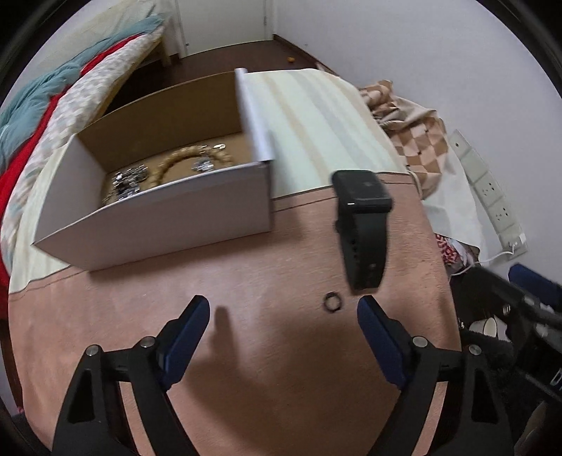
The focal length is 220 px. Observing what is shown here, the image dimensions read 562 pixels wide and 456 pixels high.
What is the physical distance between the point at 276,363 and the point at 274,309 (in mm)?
35

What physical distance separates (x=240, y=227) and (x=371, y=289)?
99 millimetres

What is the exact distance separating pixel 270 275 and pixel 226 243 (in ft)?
0.128

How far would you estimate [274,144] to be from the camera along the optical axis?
0.627 ft

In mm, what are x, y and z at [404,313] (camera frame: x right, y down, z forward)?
(88, 55, 131)

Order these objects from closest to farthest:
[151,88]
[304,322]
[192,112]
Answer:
[304,322]
[192,112]
[151,88]

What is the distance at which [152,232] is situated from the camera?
0.371 ft

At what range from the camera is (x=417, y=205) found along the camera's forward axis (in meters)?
0.171

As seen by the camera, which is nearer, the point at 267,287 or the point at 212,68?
the point at 267,287

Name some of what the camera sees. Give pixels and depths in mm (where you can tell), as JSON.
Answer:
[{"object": "box", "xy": [158, 218], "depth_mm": 103}, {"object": "pink cloth", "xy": [245, 350], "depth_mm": 122}, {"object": "watch", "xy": [361, 228], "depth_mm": 111}, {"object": "silvery chain", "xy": [126, 177]}, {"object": "ring", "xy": [332, 302]}]

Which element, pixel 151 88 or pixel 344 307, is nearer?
pixel 344 307

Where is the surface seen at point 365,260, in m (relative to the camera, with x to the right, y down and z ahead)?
(0.047, 0.012, 0.114)

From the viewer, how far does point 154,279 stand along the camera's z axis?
0.138 meters

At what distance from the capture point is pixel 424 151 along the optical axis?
49.1cm

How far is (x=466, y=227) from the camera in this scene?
422 millimetres

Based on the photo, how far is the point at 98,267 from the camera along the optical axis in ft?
0.433

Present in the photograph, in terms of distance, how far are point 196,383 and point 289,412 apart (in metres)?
0.064

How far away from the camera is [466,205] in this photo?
1.495ft
